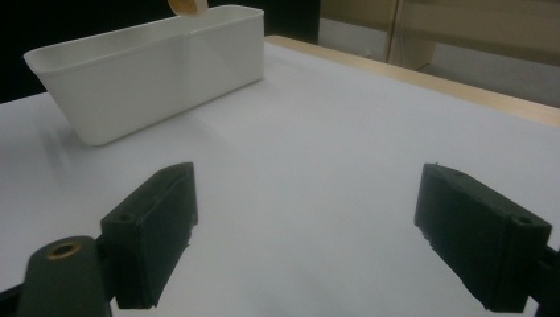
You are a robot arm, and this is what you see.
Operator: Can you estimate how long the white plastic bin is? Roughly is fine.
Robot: about 26 centimeters
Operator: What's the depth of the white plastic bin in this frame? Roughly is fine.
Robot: about 30 centimeters
